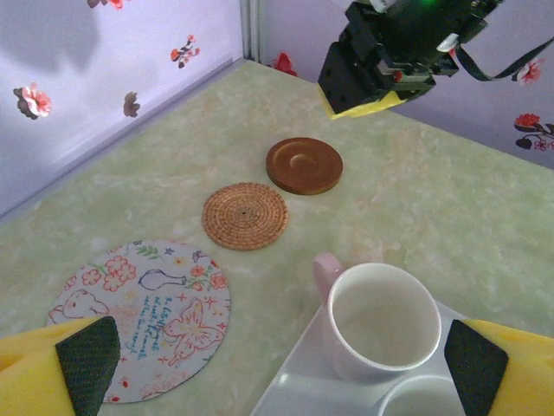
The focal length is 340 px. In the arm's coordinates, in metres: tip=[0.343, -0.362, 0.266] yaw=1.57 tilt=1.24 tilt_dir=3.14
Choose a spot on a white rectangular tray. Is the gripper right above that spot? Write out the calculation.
White rectangular tray: pixel (306, 387)
Going straight down, the gripper lands: below the image
Offset right in the image ≈ 0.027 m
Offset up in the image ≈ 0.041 m
Image right, in the arm's axes = (cos(yaw), sin(yaw)) = (cos(1.57), sin(1.57)) = (0.001, 1.000)
Image up, in the arm's axes = (-sin(yaw), cos(yaw)) = (-1.000, 0.001)
Move = offset right × image right + offset up × image up = 0.027 × (0.001, 1.000) + 0.041 × (-1.000, 0.001) = (-0.041, 0.027) m
New position = tip + move = (0.343, -0.362) + (-0.041, 0.027) = (0.302, -0.335) m
Length of the move = √((-0.041)² + 0.027²) = 0.049 m
Lined up (within 0.02 m)? 0.049 ≥ 0.02, so no
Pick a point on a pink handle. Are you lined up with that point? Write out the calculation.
Pink handle: pixel (327, 269)
Going straight down, the gripper lands: below the image
Offset right in the image ≈ 0.040 m
Offset up in the image ≈ 0.110 m
Image right, in the arm's axes = (cos(yaw), sin(yaw)) = (cos(1.57), sin(1.57)) = (0.001, 1.000)
Image up, in the arm's axes = (-sin(yaw), cos(yaw)) = (-1.000, 0.001)
Move = offset right × image right + offset up × image up = 0.040 × (0.001, 1.000) + 0.110 × (-1.000, 0.001) = (-0.110, 0.040) m
New position = tip + move = (0.343, -0.362) + (-0.110, 0.040) = (0.233, -0.322) m
Length of the move = √((-0.110)² + 0.040²) = 0.117 m
Lined up (within 0.02 m)? 0.117 ≥ 0.02, so no
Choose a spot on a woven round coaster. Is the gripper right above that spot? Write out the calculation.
Woven round coaster: pixel (245, 216)
Going straight down, the gripper lands: below the image
Offset right in the image ≈ -0.043 m
Offset up in the image ≈ 0.235 m
Image right, in the arm's axes = (cos(yaw), sin(yaw)) = (cos(1.57), sin(1.57)) = (0.001, 1.000)
Image up, in the arm's axes = (-sin(yaw), cos(yaw)) = (-1.000, 0.001)
Move = offset right × image right + offset up × image up = -0.043 × (0.001, 1.000) + 0.235 × (-1.000, 0.001) = (-0.235, -0.043) m
New position = tip + move = (0.343, -0.362) + (-0.235, -0.043) = (0.108, -0.405) m
Length of the move = √((-0.235)² + (-0.043)²) = 0.239 m
Lined up (within 0.02 m)? 0.239 ≥ 0.02, so no
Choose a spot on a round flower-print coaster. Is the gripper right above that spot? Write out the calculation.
Round flower-print coaster: pixel (164, 290)
Going straight down, the gripper lands: below the image
Offset right in the image ≈ -0.122 m
Offset up in the image ≈ 0.132 m
Image right, in the arm's axes = (cos(yaw), sin(yaw)) = (cos(1.57), sin(1.57)) = (0.001, 1.000)
Image up, in the arm's axes = (-sin(yaw), cos(yaw)) = (-1.000, 0.001)
Move = offset right × image right + offset up × image up = -0.122 × (0.001, 1.000) + 0.132 × (-1.000, 0.001) = (-0.132, -0.122) m
New position = tip + move = (0.343, -0.362) + (-0.132, -0.122) = (0.211, -0.484) m
Length of the move = √((-0.132)² + (-0.122)²) = 0.180 m
Lined up (within 0.02 m)? 0.180 ≥ 0.02, so no
